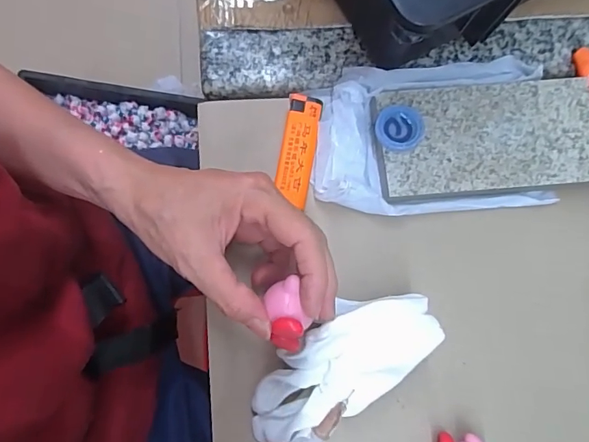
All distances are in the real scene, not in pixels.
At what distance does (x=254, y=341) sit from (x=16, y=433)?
13.9cm

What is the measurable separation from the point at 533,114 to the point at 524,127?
1.1cm

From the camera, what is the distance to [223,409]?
0.959 ft

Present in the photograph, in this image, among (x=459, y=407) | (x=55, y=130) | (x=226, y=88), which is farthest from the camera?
(x=226, y=88)

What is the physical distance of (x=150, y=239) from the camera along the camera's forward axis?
0.819ft

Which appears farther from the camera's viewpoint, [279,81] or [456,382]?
[279,81]

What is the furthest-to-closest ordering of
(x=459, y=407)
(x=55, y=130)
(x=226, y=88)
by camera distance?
(x=226, y=88) → (x=459, y=407) → (x=55, y=130)

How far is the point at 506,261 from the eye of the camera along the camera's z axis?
1.056 feet

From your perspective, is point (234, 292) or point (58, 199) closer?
point (234, 292)

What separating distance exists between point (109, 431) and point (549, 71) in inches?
17.12

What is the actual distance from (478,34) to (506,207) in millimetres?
117

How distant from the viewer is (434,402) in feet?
0.979

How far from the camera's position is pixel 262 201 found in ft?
0.786

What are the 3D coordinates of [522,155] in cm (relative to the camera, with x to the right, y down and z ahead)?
(15.1, -4.3, 31.7)

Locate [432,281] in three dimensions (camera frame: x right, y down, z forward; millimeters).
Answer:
(91, 40, 315)

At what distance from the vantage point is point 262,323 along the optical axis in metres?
0.247

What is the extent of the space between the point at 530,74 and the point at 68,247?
34.3 centimetres

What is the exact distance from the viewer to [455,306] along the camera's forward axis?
1.025 feet

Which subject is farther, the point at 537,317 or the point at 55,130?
the point at 537,317

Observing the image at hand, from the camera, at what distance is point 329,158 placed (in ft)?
1.037

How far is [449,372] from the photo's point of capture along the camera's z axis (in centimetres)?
30.2

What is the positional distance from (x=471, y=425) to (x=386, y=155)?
0.178 meters

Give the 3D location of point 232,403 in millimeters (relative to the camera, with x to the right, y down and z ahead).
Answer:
(-40, 116, 293)
